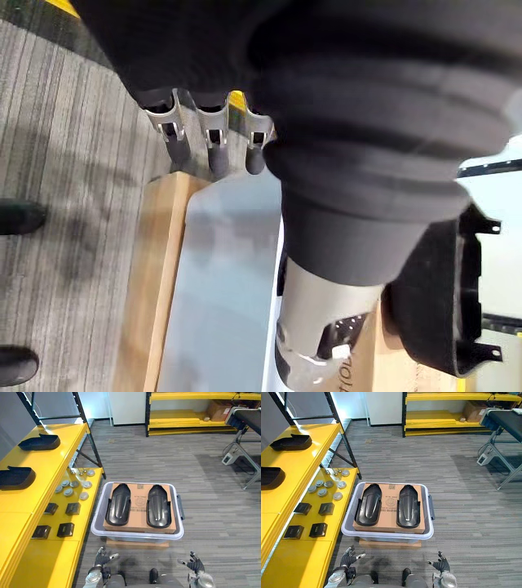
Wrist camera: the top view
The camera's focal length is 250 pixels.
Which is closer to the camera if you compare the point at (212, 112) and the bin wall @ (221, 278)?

The point at (212, 112)

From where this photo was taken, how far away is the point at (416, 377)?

22.4 centimeters

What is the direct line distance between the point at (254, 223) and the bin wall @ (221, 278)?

10.7 centimeters

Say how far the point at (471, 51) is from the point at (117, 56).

8.1 centimeters

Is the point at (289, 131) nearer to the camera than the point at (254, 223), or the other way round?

The point at (289, 131)

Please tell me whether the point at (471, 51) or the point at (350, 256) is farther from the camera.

The point at (350, 256)

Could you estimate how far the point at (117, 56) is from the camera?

6.8 centimeters

